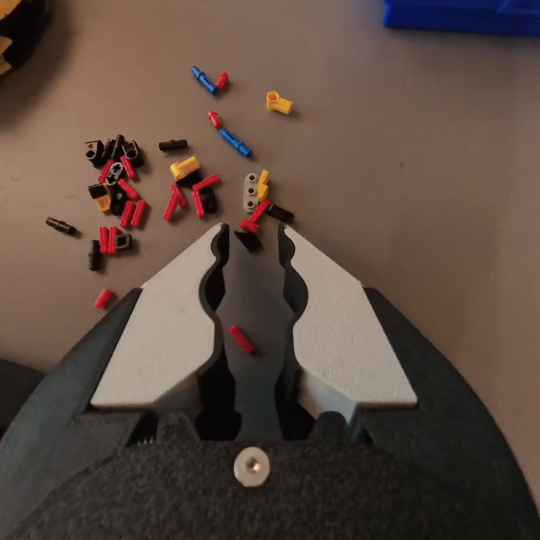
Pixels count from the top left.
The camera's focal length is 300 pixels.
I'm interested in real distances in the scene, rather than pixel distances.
* **dist the spot at [523, 314] to the spot at [467, 294]:** 1.0 in
* **the spot at [523, 314] z distance from camera:** 5.8 in
* **the spot at [382, 62] to the spot at [17, 141] dist:** 9.3 in
